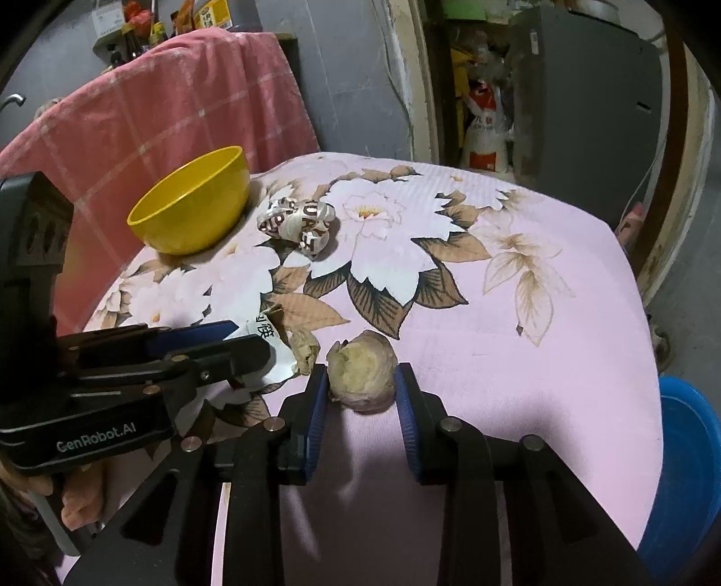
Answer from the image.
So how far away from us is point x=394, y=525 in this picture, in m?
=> 0.074
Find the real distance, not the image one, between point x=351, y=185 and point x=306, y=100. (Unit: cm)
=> 48.7
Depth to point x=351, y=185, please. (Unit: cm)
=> 19.2
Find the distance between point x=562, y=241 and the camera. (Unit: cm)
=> 13.2
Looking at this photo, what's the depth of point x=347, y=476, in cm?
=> 9.1
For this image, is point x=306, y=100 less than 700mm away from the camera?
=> Yes
